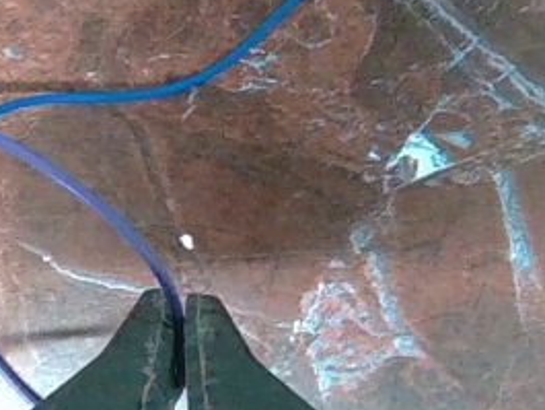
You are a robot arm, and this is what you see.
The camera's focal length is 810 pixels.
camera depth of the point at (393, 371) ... 18 centimeters.
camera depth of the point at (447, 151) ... 17 centimeters.
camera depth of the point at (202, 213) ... 17 centimeters.
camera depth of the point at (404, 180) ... 17 centimeters.
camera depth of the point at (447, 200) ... 17 centimeters.
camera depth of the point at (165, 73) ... 16 centimeters.
